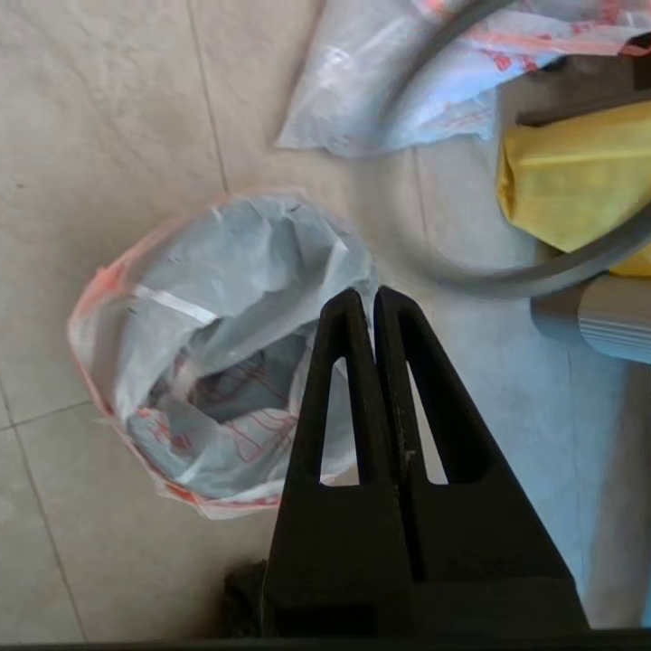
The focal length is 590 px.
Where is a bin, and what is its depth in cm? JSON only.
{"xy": [234, 365], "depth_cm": 60.8}
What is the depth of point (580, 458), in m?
1.15
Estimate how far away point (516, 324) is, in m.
1.01
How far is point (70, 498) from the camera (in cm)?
69.3
